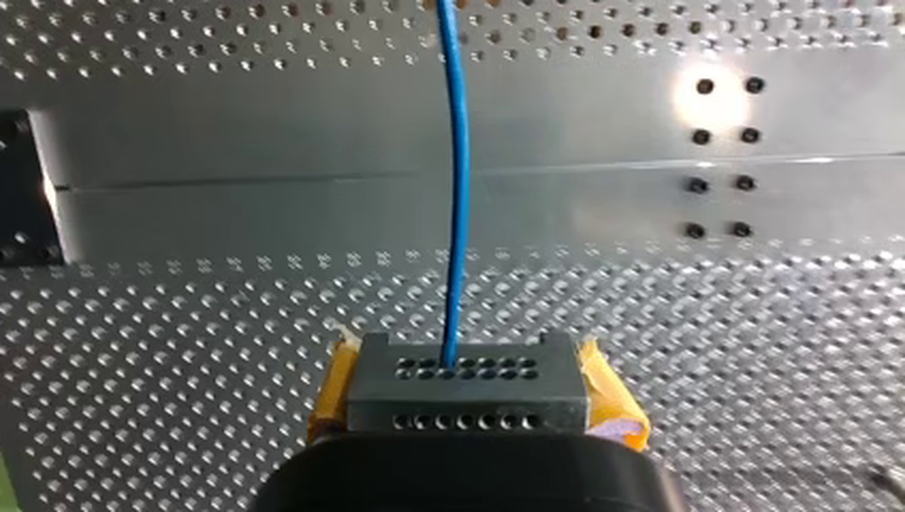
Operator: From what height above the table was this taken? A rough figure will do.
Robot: 41cm
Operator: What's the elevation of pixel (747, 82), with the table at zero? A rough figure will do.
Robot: 0cm
